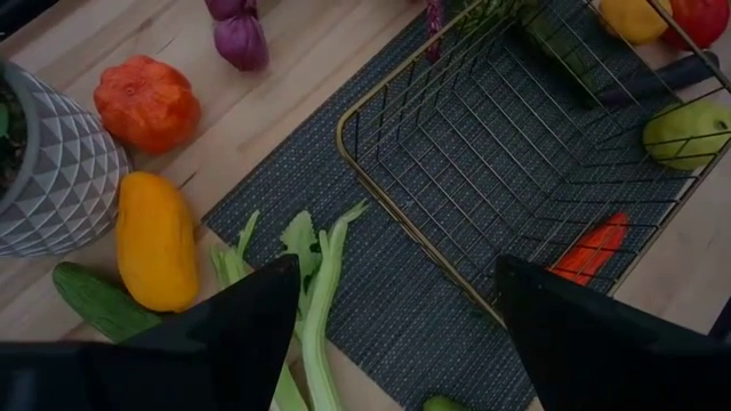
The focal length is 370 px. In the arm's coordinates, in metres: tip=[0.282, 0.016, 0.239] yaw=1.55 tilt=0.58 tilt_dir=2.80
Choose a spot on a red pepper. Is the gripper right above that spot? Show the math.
Red pepper: pixel (577, 267)
Going straight down, the gripper lands at: (327, 279)
Error right in the image ≈ 0.244 m
Error up in the image ≈ 0.011 m
Image right, in the arm's axes = (cos(yaw), sin(yaw)) = (cos(1.55), sin(1.55)) = (0.021, 1.000)
Image up, in the arm's axes = (-sin(yaw), cos(yaw)) = (-1.000, 0.021)
Move = error right × image right + error up × image up = 0.244 × (0.021, 1.000) + 0.011 × (-1.000, 0.021) = (-0.006, 0.244) m
Target = tip + move = (0.282, 0.016) + (-0.006, 0.244) = (0.276, 0.260) m
Distance to move = √((-0.006)² + 0.244²) = 0.244 m
Lined up (within 0.02 m)? 0.244 ≥ 0.02, so no
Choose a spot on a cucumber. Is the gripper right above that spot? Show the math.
Cucumber: pixel (99, 301)
Going straight down, the gripper lands at: (327, 279)
Error right in the image ≈ -0.182 m
Error up in the image ≈ -0.018 m
Image right, in the arm's axes = (cos(yaw), sin(yaw)) = (cos(1.55), sin(1.55)) = (0.021, 1.000)
Image up, in the arm's axes = (-sin(yaw), cos(yaw)) = (-1.000, 0.021)
Move = error right × image right + error up × image up = -0.182 × (0.021, 1.000) + (-0.018) × (-1.000, 0.021) = (0.014, -0.182) m
Target = tip + move = (0.282, 0.016) + (0.014, -0.182) = (0.296, -0.166) m
Distance to move = √(0.014² + (-0.182)²) = 0.183 m
Lined up (within 0.02 m)? 0.183 ≥ 0.02, so no
